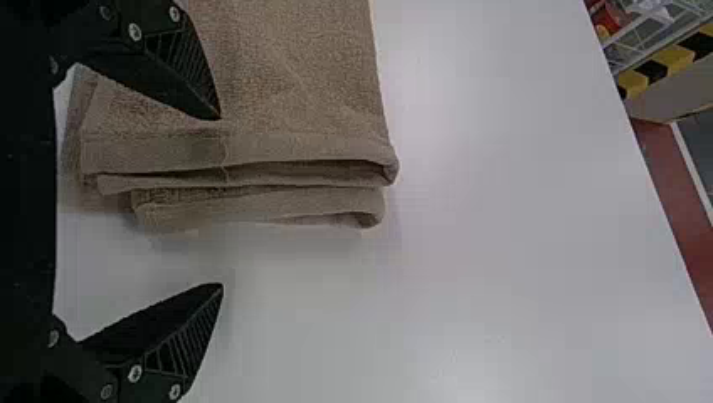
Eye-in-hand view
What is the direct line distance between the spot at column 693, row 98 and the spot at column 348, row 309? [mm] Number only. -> 2742
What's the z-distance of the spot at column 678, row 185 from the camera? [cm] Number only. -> 227.9
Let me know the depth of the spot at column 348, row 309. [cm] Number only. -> 21.5
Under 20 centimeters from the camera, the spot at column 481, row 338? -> nope
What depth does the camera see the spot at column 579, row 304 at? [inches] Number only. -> 11.8
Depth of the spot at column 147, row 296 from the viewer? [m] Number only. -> 0.174
